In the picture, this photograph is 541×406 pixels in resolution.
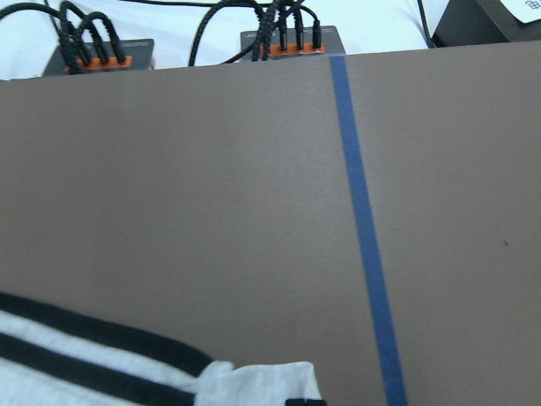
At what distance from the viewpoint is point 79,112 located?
10.11 inches

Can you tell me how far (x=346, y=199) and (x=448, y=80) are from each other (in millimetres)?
110

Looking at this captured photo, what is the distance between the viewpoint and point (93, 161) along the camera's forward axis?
24.4cm

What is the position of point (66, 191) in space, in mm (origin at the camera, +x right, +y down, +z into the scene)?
(-119, -7, 237)

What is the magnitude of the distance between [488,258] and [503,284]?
0.015 meters

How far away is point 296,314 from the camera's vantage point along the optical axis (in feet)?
0.690

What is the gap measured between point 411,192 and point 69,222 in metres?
0.196

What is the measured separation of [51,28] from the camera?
16.40 inches

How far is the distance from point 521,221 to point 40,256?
26.7 centimetres

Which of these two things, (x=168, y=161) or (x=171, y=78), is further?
(x=171, y=78)

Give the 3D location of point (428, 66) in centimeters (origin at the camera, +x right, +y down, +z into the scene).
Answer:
(10.5, -9.0, 26.9)

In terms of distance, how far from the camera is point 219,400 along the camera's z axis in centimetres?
18.7

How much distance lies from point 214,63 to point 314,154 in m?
0.205

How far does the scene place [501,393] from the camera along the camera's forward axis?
0.196 metres

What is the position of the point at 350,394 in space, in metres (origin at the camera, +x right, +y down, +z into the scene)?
(0.038, 0.092, 0.196)

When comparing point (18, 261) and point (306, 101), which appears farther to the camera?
point (306, 101)

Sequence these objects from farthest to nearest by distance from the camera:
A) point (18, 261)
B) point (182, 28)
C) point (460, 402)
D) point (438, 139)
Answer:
point (182, 28) → point (438, 139) → point (18, 261) → point (460, 402)

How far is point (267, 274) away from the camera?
0.218 meters

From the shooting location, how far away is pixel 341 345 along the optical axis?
0.671 feet

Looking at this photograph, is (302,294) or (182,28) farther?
(182,28)

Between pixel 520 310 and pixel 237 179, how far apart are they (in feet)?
0.546

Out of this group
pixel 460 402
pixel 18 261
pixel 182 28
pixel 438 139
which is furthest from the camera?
pixel 182 28

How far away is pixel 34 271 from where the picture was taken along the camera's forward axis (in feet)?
0.721
